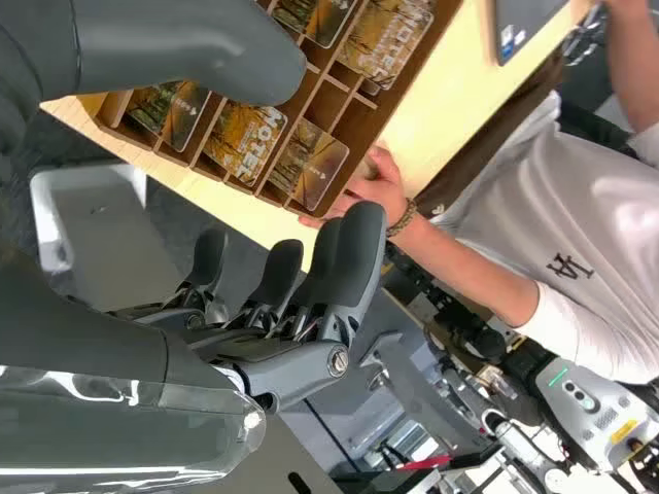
Question: What's the camera depth reading for the point at (261,139)? Roughly is fine. Write numbers in words.
Answer: twelve inches

Question: What's the camera depth reading for the point at (171,133)? Roughly is fine. Write numbers in words.
Answer: eleven inches

Question: What's the camera depth reading for the point at (228,134)? Roughly is fine. Write numbers in words.
Answer: twelve inches

Question: What's the camera depth reading for the point at (311,186)? Roughly is fine. Write numbers in words.
Answer: thirteen inches

Question: What's the camera depth reading for the point at (632,281)? Roughly is fine. Write numbers in words.
Answer: twenty-eight inches

Question: What's the camera depth reading for the point at (611,210)? Roughly is fine. Write numbers in words.
Answer: twenty-nine inches

